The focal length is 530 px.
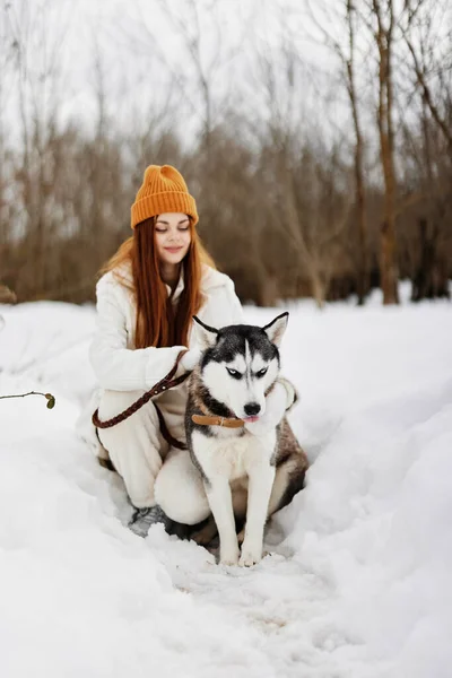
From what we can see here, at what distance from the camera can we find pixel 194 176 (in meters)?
14.1

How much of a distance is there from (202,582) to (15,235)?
768cm

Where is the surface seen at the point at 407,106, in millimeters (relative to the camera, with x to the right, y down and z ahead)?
(2545, -3259, 7453)

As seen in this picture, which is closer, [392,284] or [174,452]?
[174,452]

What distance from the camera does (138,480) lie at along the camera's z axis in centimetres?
270

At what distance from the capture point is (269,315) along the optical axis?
358 inches

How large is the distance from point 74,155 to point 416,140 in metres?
8.87

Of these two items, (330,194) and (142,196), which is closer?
(142,196)

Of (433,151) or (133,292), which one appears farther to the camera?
(433,151)

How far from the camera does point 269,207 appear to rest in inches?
607

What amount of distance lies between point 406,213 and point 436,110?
34.6ft

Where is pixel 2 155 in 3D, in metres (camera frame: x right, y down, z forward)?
(-3.30, -2.72, 7.86)

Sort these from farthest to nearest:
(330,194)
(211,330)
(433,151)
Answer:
(330,194) → (433,151) → (211,330)

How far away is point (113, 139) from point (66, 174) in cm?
174

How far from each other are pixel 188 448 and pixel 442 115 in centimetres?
511

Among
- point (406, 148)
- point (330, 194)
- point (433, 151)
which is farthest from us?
point (330, 194)

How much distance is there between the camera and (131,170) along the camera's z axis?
1435 centimetres

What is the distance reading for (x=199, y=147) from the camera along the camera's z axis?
13562 millimetres

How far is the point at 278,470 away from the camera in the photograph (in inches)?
111

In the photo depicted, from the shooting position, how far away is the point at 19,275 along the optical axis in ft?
30.7

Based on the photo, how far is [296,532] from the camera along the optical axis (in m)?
2.53

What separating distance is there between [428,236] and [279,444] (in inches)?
457

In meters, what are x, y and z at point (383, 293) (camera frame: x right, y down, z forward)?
(3.22, -0.93, 10.84)
